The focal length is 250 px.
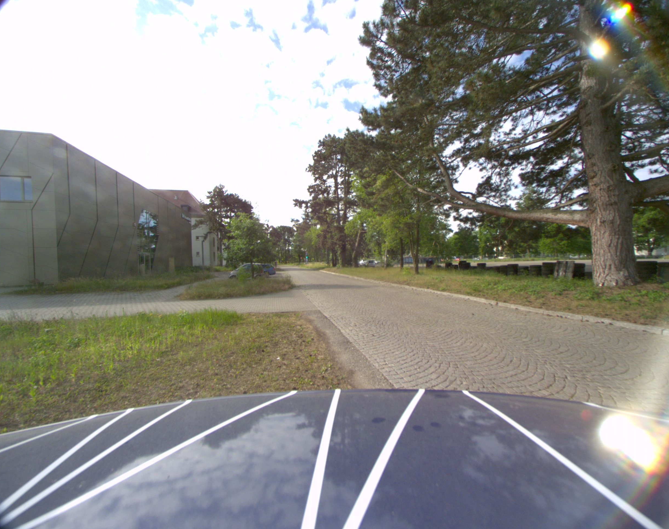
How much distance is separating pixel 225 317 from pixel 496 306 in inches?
331

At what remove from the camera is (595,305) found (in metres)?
6.36

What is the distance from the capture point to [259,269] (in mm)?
18213

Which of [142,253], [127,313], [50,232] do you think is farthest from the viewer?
[142,253]

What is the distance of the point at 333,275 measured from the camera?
90.2 feet

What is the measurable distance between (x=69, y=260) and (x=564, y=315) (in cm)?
2682

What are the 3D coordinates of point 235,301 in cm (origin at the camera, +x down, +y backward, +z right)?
(162, -1100, -435)

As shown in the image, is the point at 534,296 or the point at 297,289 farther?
the point at 297,289

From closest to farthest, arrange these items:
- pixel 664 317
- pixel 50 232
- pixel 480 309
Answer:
pixel 664 317
pixel 480 309
pixel 50 232

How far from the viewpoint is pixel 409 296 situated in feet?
35.6

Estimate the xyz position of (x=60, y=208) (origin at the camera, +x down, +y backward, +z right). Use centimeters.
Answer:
(-371, -1698, -1836)

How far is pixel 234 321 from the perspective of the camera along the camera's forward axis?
673cm

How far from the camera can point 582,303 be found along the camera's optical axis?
667cm

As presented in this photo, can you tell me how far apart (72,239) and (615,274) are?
29.0 m

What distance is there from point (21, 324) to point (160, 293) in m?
8.10

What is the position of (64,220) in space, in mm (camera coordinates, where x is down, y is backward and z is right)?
(-2972, -17300, -18415)

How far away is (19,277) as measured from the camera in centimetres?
1620

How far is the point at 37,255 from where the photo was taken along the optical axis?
53.8 ft

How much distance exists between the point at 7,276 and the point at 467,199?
2894 centimetres

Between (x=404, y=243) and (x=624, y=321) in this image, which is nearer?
(x=624, y=321)

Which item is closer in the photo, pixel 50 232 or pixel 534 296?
pixel 534 296

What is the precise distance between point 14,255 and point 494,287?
28.1 meters

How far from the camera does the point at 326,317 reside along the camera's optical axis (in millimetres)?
7371
